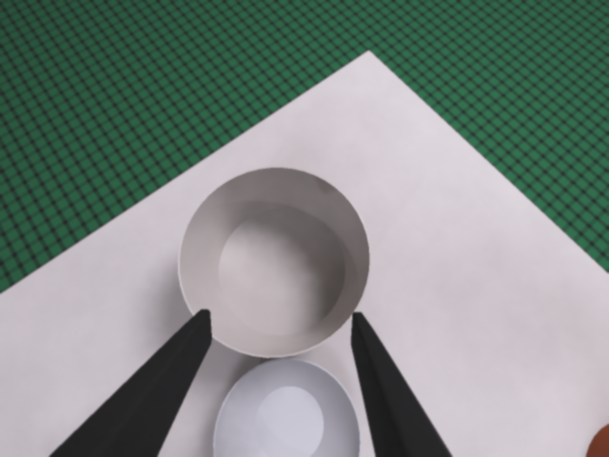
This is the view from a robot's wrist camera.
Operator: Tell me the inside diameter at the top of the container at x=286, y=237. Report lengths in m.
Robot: Approximately 0.121 meters
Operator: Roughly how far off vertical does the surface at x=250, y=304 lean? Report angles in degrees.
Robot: Approximately 90°
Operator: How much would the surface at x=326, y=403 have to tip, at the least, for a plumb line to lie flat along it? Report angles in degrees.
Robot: Approximately 50°
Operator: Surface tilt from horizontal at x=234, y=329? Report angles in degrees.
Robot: Approximately 84°
